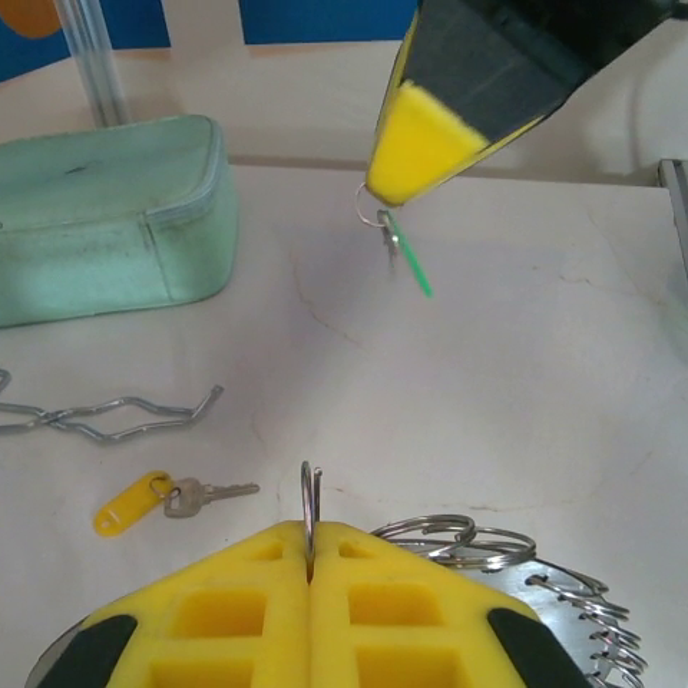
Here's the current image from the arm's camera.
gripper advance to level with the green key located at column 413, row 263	399 millimetres
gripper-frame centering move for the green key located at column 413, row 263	90 millimetres to the right / 76 millimetres down
